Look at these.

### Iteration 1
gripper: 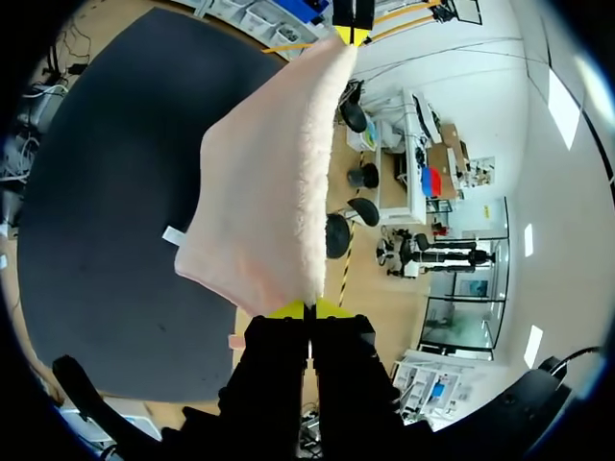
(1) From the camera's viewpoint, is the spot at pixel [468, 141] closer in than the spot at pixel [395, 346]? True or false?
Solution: true
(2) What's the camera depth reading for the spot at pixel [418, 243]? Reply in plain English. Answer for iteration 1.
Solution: From the look of it, the spot at pixel [418, 243] is 2.25 metres from the camera.
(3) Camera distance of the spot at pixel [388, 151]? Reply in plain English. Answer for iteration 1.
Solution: From the lens, the spot at pixel [388, 151] is about 2.64 metres away.

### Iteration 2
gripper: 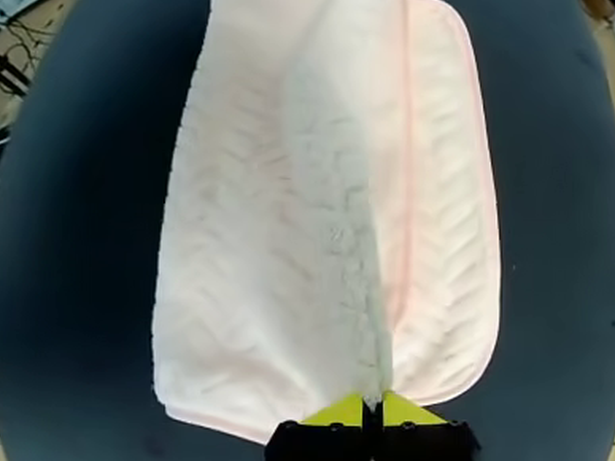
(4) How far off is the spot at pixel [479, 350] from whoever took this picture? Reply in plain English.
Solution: Relative to the camera, the spot at pixel [479, 350] sits at a depth of 0.19 metres.
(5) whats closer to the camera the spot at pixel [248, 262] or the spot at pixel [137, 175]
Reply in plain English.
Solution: Comparing the spot at pixel [248, 262] with the spot at pixel [137, 175], the nearer to the camera is the spot at pixel [248, 262].
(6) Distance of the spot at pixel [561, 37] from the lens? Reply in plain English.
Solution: Seen from the camera, the spot at pixel [561, 37] lies at a depth of 0.24 metres.
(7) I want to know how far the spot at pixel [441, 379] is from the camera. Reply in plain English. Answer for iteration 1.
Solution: Relative to the camera, the spot at pixel [441, 379] sits at a depth of 2.13 metres.
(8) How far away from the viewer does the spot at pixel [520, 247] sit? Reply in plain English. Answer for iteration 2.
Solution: The distance from the camera to the spot at pixel [520, 247] is 0.21 metres.
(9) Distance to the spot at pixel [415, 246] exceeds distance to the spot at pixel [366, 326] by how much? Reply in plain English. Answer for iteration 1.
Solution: Depth-wise, the spot at pixel [415, 246] exceeds the spot at pixel [366, 326] by 2.56 metres.
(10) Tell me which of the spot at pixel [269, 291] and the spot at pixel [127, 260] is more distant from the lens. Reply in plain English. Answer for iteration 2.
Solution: Of the spot at pixel [269, 291] and the spot at pixel [127, 260], the one farther from the camera is the spot at pixel [127, 260].
